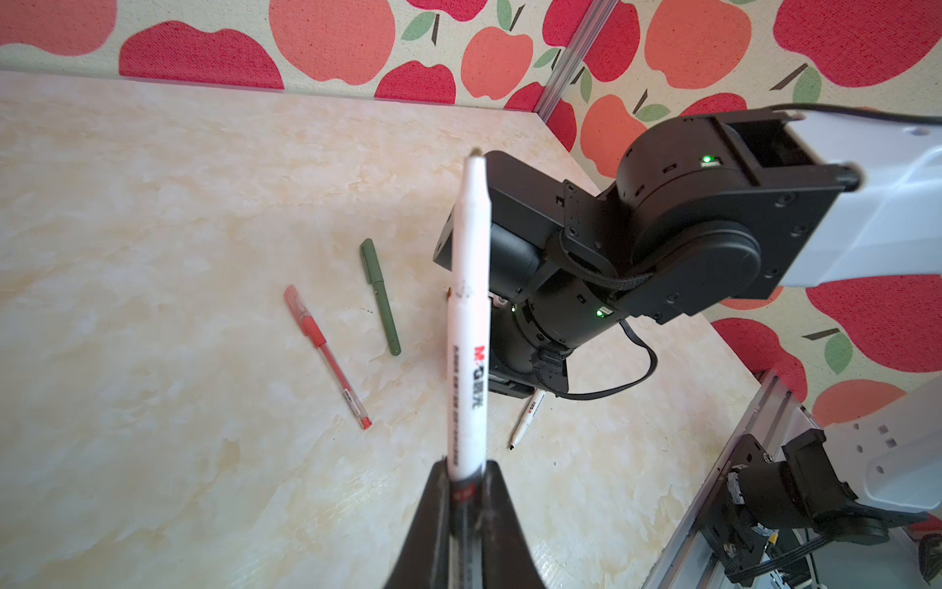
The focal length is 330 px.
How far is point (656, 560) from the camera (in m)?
0.336
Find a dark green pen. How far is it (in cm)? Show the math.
Pixel: (368, 250)
Opposite edges: (364, 240), (396, 355)
Size in the image = √((396 − 364)² + (355 − 240)²) = 119 px
Real size ≈ 13.4 cm
Distance = focal length × real size / size in the image = 330 × 13.4 / 119 = 37.2 cm
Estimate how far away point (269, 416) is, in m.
0.269
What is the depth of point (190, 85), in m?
0.423
